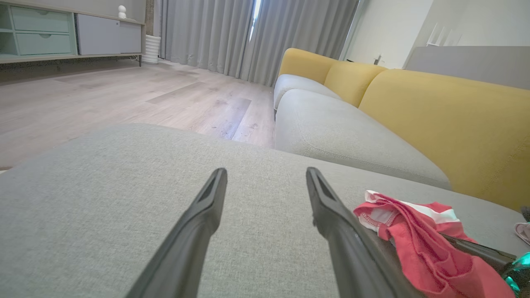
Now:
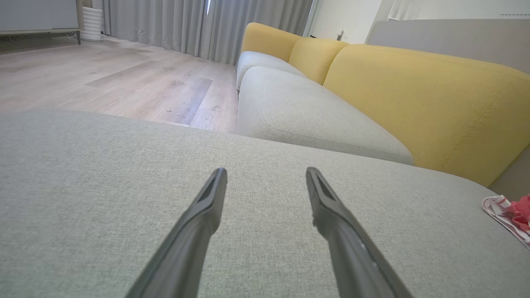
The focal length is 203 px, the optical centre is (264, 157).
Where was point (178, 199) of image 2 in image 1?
[251, 195]
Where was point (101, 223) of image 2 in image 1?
hidden
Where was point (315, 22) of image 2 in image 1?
[351, 46]
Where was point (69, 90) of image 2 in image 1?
[134, 105]
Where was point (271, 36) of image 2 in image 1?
[308, 60]
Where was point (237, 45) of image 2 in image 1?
[275, 68]
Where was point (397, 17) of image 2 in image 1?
[437, 43]
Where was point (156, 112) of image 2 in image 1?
[203, 127]
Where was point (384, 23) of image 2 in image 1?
[424, 49]
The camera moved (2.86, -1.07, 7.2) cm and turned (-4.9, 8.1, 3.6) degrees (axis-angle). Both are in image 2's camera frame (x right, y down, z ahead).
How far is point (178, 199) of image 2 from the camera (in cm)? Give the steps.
Same point in image 1: (251, 195)
Lens distortion: small
Without the rotation = (251, 195) rotated by (4.9, -8.1, -3.6) degrees = (224, 179)
Shift in x = 224 − 178 = 46 px
Pixels from centre = 224 − 264 = -40 px
Depth = (focal length × move right − pixels from centre × move ahead) ÷ shift = (203 × 2.86 − (-40) × 7.2) ÷ 46 = (580.58 − (-288)) ÷ 46 = 868.58 ÷ 46 = 18.9 cm
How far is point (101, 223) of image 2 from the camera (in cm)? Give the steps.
Same point in image 1: hidden, so can't triangulate
Depth ≈ 15.3 cm
